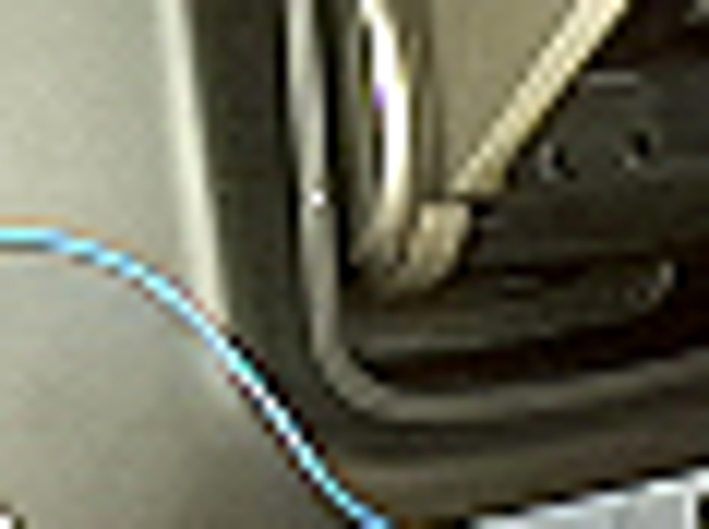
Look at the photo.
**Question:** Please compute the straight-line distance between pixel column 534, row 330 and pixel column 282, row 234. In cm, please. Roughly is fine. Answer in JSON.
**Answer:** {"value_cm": 14}

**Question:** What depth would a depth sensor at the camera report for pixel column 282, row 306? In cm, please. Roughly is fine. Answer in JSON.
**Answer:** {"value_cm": 38}

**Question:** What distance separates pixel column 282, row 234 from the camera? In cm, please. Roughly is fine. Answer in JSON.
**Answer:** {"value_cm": 38}

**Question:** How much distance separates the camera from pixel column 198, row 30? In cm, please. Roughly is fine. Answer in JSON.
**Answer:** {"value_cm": 39}

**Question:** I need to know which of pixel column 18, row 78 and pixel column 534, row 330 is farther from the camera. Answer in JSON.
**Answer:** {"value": "pixel column 534, row 330"}

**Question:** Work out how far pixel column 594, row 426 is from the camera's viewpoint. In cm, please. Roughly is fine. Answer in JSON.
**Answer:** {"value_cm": 43}

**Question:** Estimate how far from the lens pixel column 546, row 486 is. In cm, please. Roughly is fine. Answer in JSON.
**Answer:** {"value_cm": 42}

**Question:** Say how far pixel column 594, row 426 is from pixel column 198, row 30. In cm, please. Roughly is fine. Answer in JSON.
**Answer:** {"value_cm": 22}

